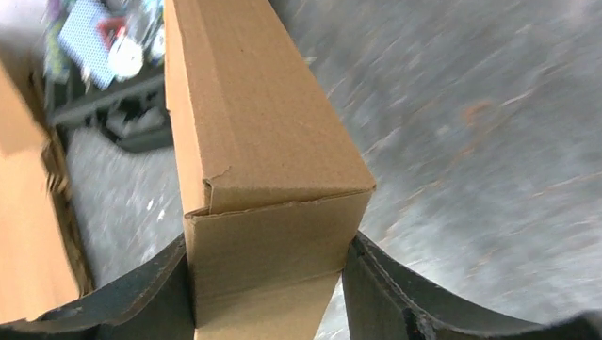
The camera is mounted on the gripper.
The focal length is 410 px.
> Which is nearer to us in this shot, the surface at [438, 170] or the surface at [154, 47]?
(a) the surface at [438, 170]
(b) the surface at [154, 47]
(a) the surface at [438, 170]
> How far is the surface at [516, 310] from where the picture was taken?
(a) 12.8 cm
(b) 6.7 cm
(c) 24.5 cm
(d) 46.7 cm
(c) 24.5 cm
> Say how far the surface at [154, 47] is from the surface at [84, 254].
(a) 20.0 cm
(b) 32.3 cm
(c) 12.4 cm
(b) 32.3 cm
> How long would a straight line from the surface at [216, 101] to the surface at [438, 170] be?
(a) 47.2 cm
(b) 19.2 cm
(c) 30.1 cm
(b) 19.2 cm
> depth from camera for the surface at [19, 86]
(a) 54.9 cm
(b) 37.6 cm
(a) 54.9 cm
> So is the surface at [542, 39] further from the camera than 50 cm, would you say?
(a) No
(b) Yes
(a) No
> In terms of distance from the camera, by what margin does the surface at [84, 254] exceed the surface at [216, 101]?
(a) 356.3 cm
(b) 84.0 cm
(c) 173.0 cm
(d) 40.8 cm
(d) 40.8 cm
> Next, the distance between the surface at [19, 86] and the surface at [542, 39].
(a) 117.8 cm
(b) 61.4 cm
(b) 61.4 cm
